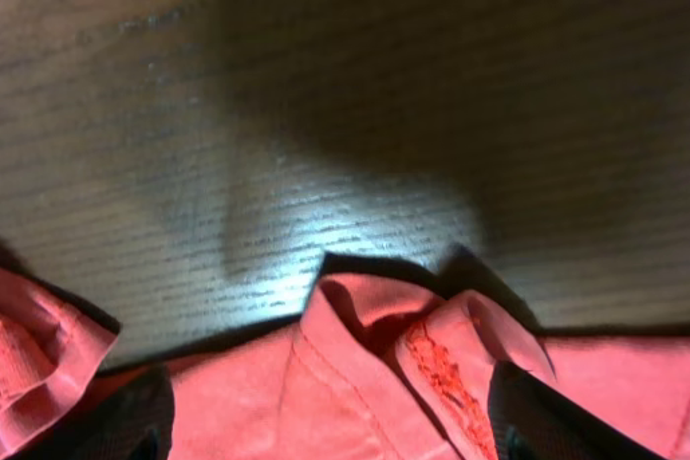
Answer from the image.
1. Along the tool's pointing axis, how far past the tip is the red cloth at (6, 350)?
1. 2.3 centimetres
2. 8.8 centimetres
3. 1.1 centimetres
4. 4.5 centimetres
1. 2.3 centimetres
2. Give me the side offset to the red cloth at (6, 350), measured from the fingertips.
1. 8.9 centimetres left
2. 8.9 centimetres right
1. 8.9 centimetres left
